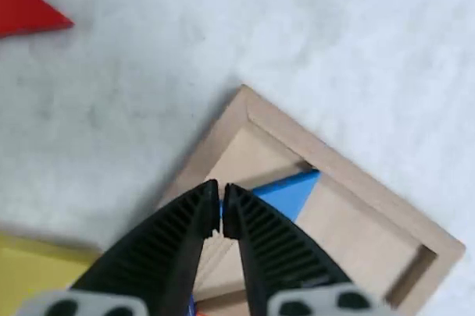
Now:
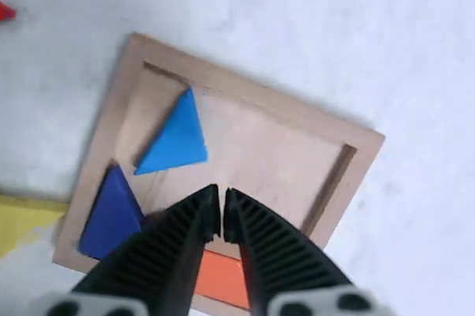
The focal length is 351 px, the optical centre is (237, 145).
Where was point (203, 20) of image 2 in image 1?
[275, 54]
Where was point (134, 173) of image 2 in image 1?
hidden
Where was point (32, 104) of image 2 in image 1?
[74, 131]
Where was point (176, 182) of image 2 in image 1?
hidden
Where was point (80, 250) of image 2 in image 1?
hidden
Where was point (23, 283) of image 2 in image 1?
out of view
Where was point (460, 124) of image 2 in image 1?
out of view
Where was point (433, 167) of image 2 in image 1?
out of view
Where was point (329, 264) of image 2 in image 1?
on the gripper
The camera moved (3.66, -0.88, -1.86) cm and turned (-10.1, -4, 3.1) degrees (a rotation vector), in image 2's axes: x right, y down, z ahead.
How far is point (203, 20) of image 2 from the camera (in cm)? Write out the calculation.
Same point in image 1: (275, 54)
Lens distortion: small
Without the rotation = (275, 54) rotated by (10.1, 4, -3.1) degrees = (296, -20)
Shift in x = 296 - 203 = 93 px
Pixels from centre = 296 - 237 = 59 px
Depth = (focal length * move right - pixels from centre * move ahead) / shift = (351 * 3.66 - 59 * (-1.86)) / 93 = (1284.66 - (-109.74)) / 93 = 1394.4 / 93 = 15.0 cm
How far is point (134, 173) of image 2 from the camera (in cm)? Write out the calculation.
Same point in image 1: hidden, so can't triangulate
Estimated depth ~ 16.4 cm
